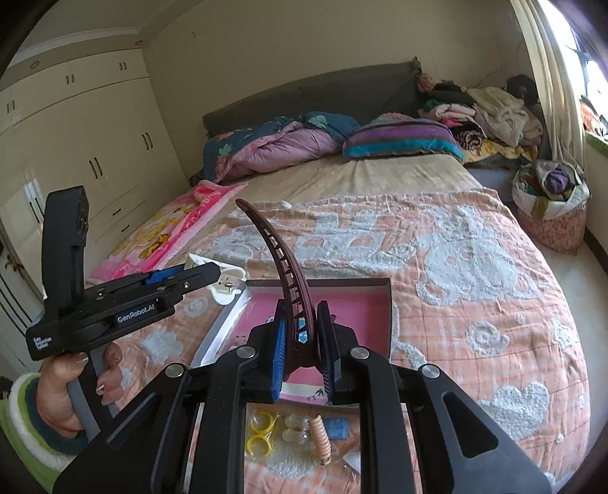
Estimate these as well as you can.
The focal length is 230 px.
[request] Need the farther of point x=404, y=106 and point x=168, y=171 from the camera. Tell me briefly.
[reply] Point x=168, y=171, I'd say.
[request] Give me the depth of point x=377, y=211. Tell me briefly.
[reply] Approximately 0.65 m.
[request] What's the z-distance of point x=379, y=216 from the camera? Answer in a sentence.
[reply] That's 0.63 m.
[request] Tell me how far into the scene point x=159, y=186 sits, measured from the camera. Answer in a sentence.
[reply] Point x=159, y=186 sits about 2.36 m away.
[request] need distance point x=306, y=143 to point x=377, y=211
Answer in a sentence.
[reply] The distance is about 0.81 m.
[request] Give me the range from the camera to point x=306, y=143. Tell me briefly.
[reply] About 1.26 m from the camera.
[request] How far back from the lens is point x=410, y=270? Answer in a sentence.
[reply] The depth is 0.42 m.
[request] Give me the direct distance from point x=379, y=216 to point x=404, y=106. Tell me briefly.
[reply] Straight line: 1.52 m.
